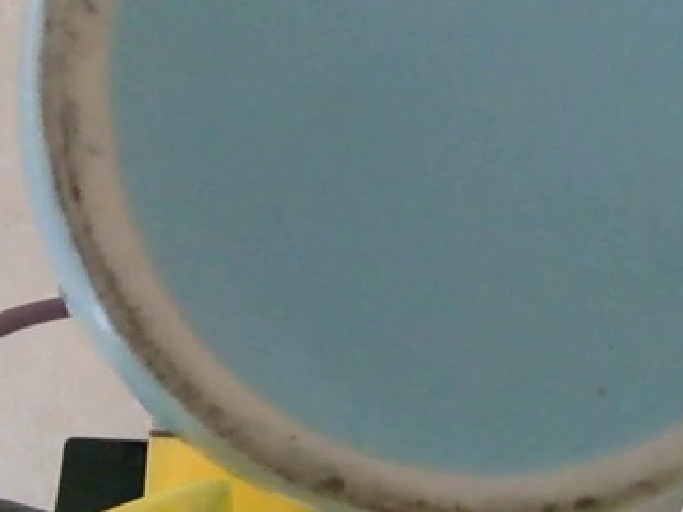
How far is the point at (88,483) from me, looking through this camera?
about 7.5 in
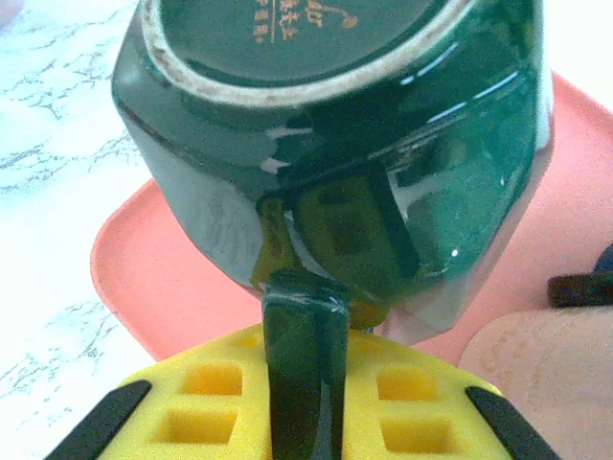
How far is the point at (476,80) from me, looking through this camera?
about 1.9 in
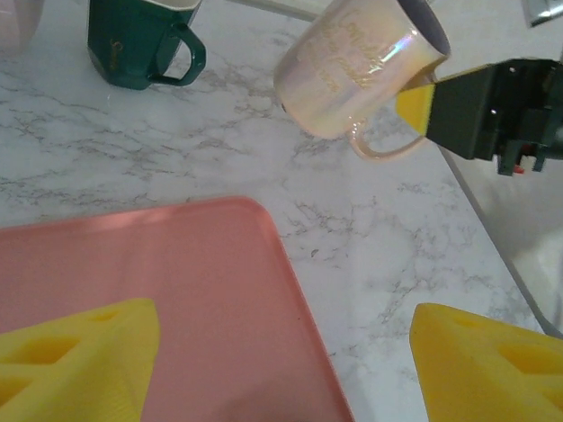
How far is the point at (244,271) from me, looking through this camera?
about 13.0 in
